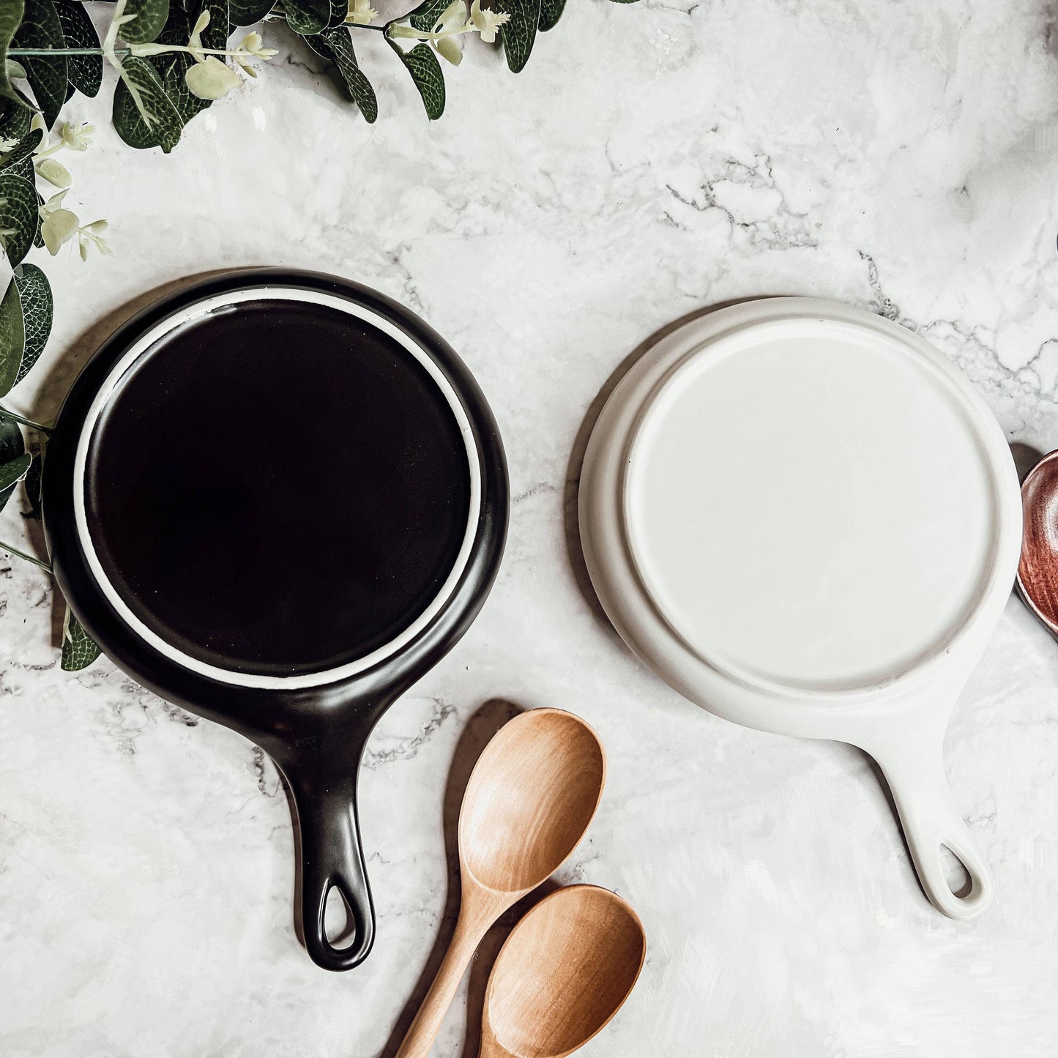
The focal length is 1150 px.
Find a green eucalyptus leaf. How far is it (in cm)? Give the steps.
Position in the image: (34, 313)
Endpoints: (20, 381), (35, 264)
Size in pixels = sqrt((35 - 20)^2 + (381 - 264)^2) = 118 px
Real size ≈ 4.1 cm
Depth = focal length * real size / size in pixels = 1150 * 4.1 / 118 = 40.0 cm
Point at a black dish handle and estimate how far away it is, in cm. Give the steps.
Position in the image: (332, 861)
Endpoints: (318, 762), (344, 969)
Size in pixels = sqrt((344 - 318)^2 + (969 - 762)^2) = 209 px
Real size ≈ 7.6 cm
Depth = focal length * real size / size in pixels = 1150 * 7.6 / 209 = 41.8 cm
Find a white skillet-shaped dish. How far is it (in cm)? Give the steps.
Position in the image: (813, 539)
Endpoints: (698, 318), (991, 898)
Size in pixels = sqrt((991 - 698)^2 + (898 - 318)^2) = 650 px
Real size ≈ 24.8 cm
Depth = focal length * real size / size in pixels = 1150 * 24.8 / 650 = 43.9 cm
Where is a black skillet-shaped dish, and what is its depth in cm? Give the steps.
Position in the image: (280, 529)
Endpoints: (238, 275), (349, 968)
Size in pixels = sqrt((349 - 238)^2 + (968 - 275)^2) = 702 px
Real size ≈ 25.2 cm
Depth = focal length * real size / size in pixels = 1150 * 25.2 / 702 = 41.3 cm
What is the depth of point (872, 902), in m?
0.469
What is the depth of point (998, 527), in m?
0.441
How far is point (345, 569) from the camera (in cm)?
41.6
